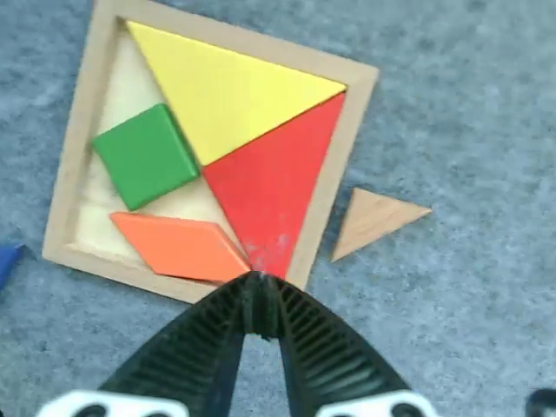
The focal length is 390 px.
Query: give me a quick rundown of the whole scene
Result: A wooden puzzle tray sits on a mottled grey surface with some coloured pieces inside it. A plain wood piece lies outside to the right and part of a blue piece shows at the left edge. The dark gripper comes in from the bottom.
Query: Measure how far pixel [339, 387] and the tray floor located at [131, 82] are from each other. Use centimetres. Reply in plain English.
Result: Roughly 15.1 centimeters.
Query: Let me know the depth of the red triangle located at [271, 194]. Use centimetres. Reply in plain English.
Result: Roughly 16.9 centimeters.
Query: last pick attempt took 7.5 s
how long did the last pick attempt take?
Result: 7.5 s
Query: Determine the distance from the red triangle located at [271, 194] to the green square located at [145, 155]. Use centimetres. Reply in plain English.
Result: About 5.6 centimeters apart.
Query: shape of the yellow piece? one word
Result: Triangle
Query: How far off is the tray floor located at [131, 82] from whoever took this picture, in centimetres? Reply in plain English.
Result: That's 17.1 centimeters.
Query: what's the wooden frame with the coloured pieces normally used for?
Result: It's a puzzle tray for fitting the shaped pieces together.
